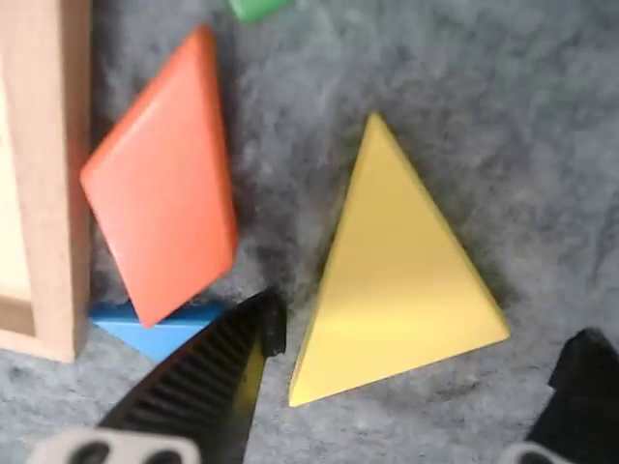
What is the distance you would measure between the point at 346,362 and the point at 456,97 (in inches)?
3.06

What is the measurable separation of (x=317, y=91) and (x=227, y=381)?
6.1 centimetres

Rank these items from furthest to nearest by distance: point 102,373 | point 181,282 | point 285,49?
point 102,373 → point 181,282 → point 285,49

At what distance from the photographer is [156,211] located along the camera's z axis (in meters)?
0.088

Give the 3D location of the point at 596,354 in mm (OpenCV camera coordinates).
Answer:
(64, 28, 97)

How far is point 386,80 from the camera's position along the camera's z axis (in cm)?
7.7

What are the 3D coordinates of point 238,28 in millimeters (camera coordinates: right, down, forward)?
(-11, -33, 73)

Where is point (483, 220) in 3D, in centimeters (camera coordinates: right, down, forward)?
(3.9, -0.1, 9.7)

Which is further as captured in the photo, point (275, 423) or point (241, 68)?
point (275, 423)

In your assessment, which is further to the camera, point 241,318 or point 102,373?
point 102,373

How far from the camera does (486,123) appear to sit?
0.082 meters

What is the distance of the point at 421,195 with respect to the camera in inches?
3.41

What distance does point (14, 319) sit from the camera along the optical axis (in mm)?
122

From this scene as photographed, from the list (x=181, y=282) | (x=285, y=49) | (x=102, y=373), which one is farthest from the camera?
(x=102, y=373)

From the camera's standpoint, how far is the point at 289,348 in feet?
0.440

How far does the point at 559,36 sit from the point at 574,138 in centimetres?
2.1

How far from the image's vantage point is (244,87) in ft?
0.261

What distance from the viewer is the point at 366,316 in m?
0.110

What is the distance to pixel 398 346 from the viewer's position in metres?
0.117

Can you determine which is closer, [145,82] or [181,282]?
[145,82]

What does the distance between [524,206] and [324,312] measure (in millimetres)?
52

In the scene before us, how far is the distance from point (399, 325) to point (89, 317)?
0.278ft

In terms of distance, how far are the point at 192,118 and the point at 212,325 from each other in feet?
0.169
